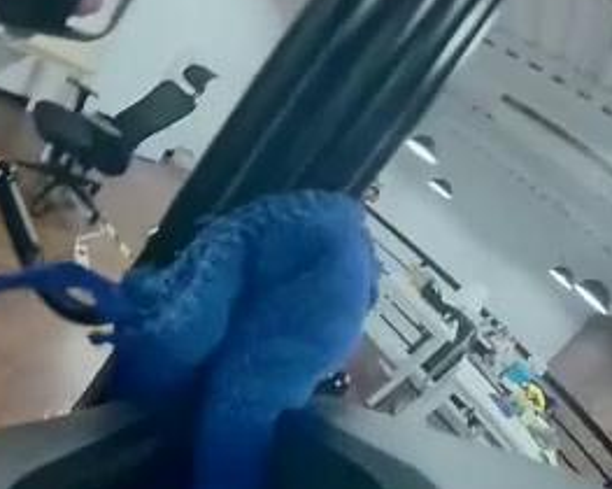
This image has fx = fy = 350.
camera range to pixel (496,415):
1.6 metres.
camera range to pixel (427,280):
2.8 metres.
camera range to pixel (489,59):
3.1 metres.
camera range to pixel (427,306):
2.5 metres.
camera range to pixel (473,408):
1.6 metres.
camera range to pixel (552,150):
3.3 metres.
depth to pixel (115,164):
1.7 metres.
